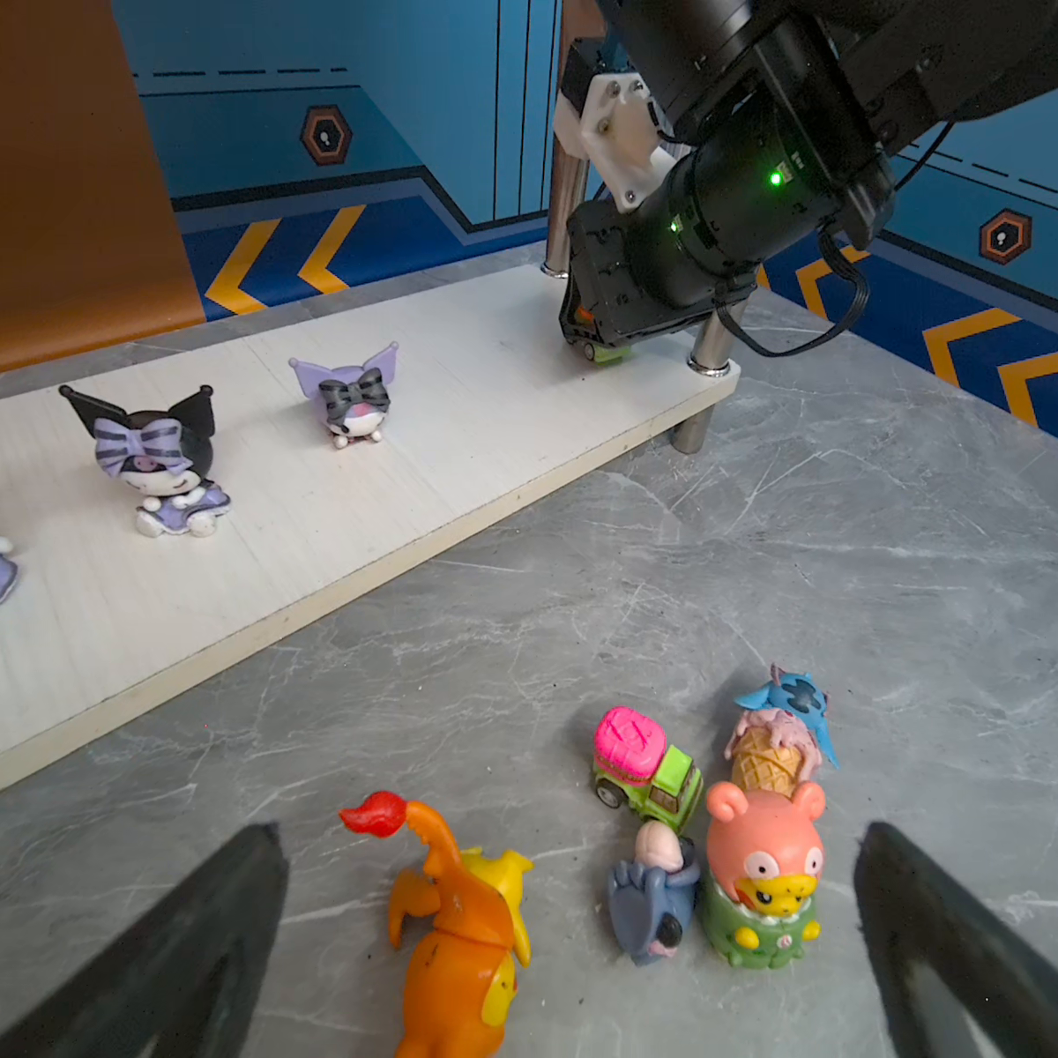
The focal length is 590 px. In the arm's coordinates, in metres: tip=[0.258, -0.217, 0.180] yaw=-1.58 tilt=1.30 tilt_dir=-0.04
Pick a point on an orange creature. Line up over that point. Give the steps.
Orange creature: at (458, 994)
Where the gripper would land: (509, 1036)
Gap right in the image ≈ -0.016 m
Gap up in the image ≈ 0.009 m
Image right, in the arm's axes = (cos(yaw), sin(yaw)) = (cos(-1.58), sin(-1.58)) = (-0.009, -1.000)
Image up, in the arm's axes = (-sin(yaw), cos(yaw)) = (1.000, -0.009)
Move = gap right * image right + gap up * image up = -0.016 * (-0.009, -1.000) + 0.009 * (1.000, -0.009) = (0.009, 0.016) m
Goal = tip + move = (0.258, -0.217) + (0.009, 0.016) = (0.267, -0.201) m
Length of the move = sqrt(0.009^2 + 0.016^2) = 0.018 m
Lined up before the move (within 0.02 m)? 0.018 < 0.02, so yes
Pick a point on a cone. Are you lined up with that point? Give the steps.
Cone: at (763, 765)
Where the gripper would land: (509, 1036)
Gap right in the image ≈ 0.106 m
Gap up in the image ≈ 0.087 m
Image right, in the arm's axes = (cos(yaw), sin(yaw)) = (cos(-1.58), sin(-1.58)) = (-0.009, -1.000)
Image up, in the arm's axes = (-sin(yaw), cos(yaw)) = (1.000, -0.009)
Move = gap right * image right + gap up * image up = 0.106 * (-0.009, -1.000) + 0.087 * (1.000, -0.009) = (0.086, -0.107) m
Goal = tip + move = (0.258, -0.217) + (0.086, -0.107) = (0.344, -0.324) m
Length of the move = sqrt(0.086^2 + (-0.107)^2) = 0.137 m
Lined up (within 0.02 m)? 0.137 >= 0.02, so no
